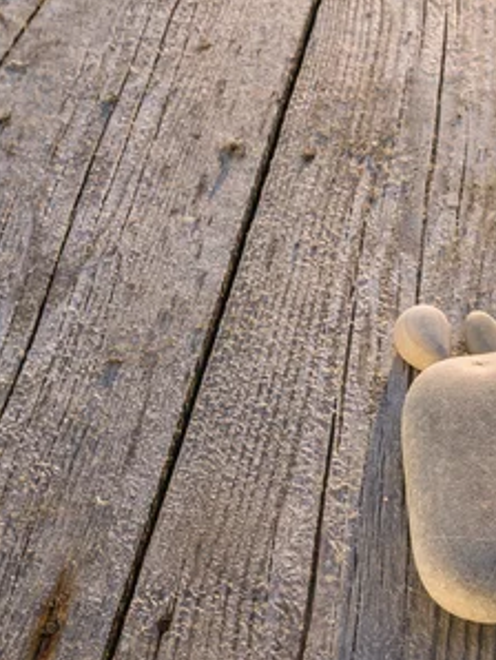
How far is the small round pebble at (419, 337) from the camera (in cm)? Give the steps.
Endpoints: (420, 304), (420, 371)
Actual span ~ 2.6 cm
Apparent span = 371 - 304 = 67 px
Focal length ~ 1110 px
Distance from the camera = focal length * actual span / apparent span = 1110 * 2.6 / 67 = 43.1 cm
